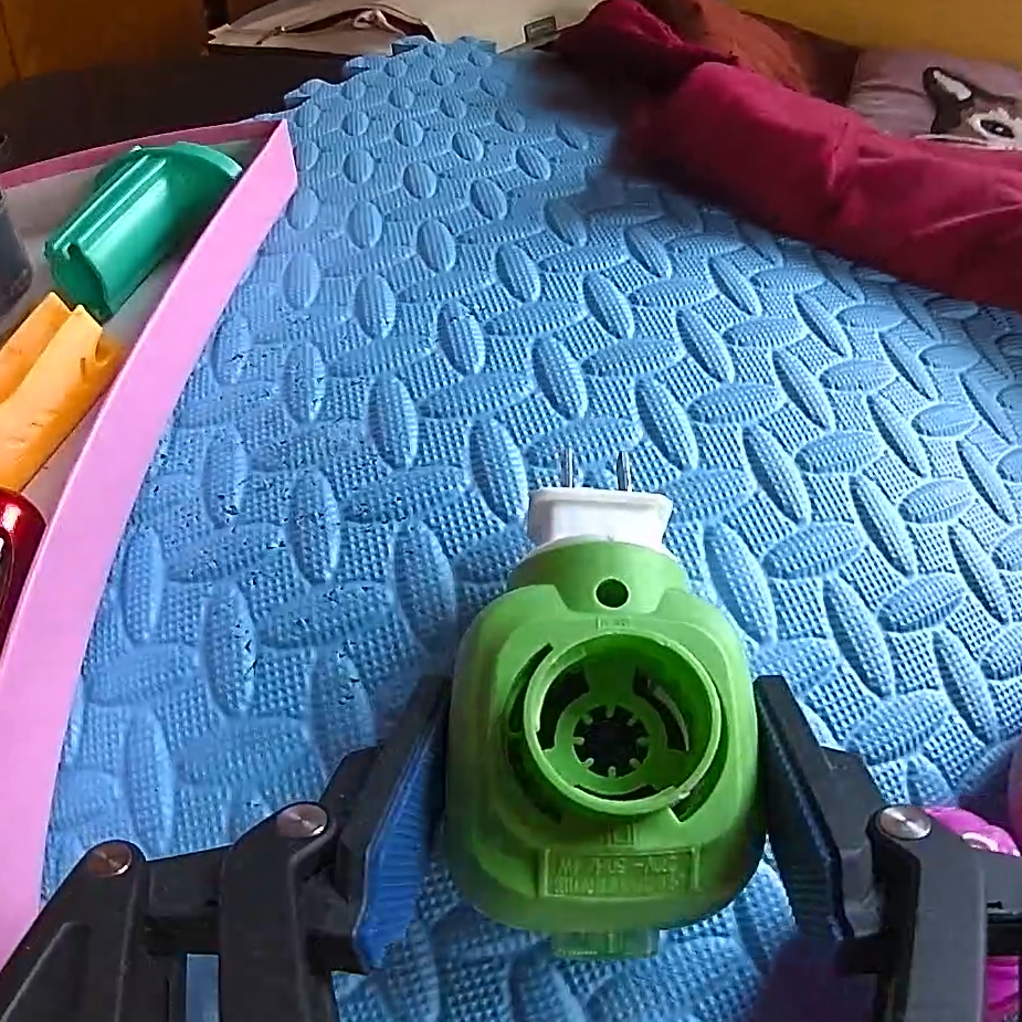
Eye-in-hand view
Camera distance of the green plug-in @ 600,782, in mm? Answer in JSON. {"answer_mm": 91}
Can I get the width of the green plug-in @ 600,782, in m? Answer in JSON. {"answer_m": 0.046}
